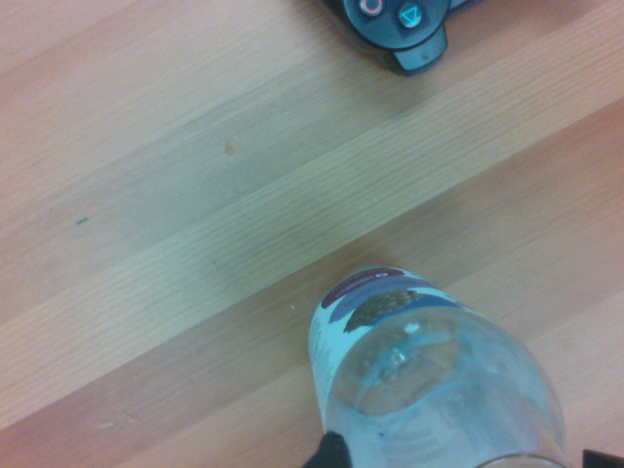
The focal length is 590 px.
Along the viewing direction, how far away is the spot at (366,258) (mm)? Roughly 294 millimetres from the viewpoint.
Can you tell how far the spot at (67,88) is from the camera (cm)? I'd estimate 27.8 centimetres.
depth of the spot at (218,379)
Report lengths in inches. Its depth is about 11.5 inches.
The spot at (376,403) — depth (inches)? 6.4 inches or so.
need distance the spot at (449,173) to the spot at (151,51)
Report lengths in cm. My estimate is 15.6 centimetres.
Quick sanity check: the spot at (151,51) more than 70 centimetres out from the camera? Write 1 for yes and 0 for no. 0
